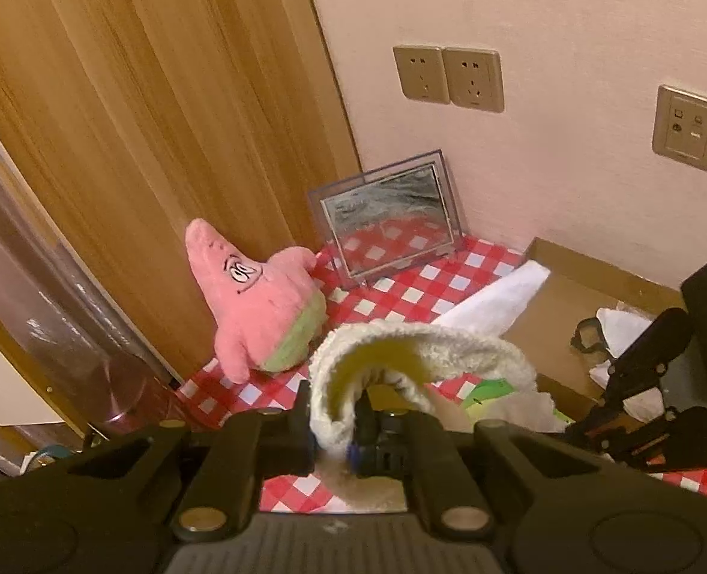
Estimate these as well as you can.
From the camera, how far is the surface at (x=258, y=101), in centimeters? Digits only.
63.2
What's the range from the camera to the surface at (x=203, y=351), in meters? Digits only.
0.714
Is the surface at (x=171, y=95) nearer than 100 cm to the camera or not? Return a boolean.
true
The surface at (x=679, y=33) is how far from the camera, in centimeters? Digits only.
32.4
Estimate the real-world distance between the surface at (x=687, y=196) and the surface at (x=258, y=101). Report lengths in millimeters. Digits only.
625
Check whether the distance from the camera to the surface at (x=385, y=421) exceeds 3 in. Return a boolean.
true
